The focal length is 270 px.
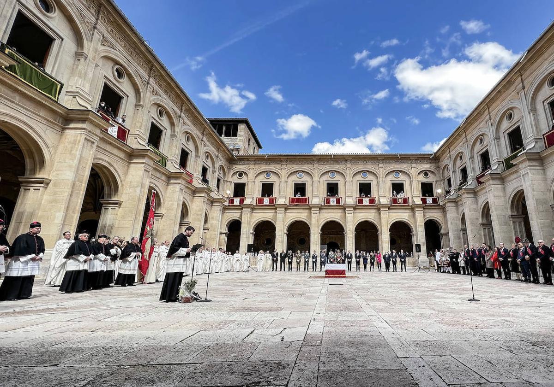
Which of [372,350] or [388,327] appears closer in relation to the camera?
[372,350]

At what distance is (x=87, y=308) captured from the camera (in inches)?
182

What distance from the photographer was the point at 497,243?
16.4 meters

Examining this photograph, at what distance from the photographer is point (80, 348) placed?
2.47 meters

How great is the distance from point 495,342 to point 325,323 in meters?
1.77

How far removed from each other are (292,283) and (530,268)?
10.0m

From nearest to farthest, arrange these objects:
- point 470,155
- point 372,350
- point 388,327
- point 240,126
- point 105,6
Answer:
point 372,350 → point 388,327 → point 105,6 → point 470,155 → point 240,126

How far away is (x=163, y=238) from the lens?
1816 centimetres

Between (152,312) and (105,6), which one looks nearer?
(152,312)

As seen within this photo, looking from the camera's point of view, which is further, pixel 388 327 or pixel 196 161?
pixel 196 161

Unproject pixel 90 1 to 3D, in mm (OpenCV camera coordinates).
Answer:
(-8892, -9179, 12812)

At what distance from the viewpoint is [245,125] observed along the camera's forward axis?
112ft

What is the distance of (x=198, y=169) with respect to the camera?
23.0m

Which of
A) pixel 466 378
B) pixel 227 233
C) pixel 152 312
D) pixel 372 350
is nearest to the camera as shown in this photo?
pixel 466 378

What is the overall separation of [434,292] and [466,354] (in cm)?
572

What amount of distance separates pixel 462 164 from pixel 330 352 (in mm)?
26467

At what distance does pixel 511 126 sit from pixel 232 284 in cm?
1994

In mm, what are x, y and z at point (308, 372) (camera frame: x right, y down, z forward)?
(220, 1267, 1896)

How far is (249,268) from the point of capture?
76.8 ft

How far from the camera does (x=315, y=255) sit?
22047mm

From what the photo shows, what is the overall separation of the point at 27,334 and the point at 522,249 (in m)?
15.4

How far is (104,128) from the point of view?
511 inches

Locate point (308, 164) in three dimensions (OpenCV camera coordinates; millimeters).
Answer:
(3376, -3176, 29078)
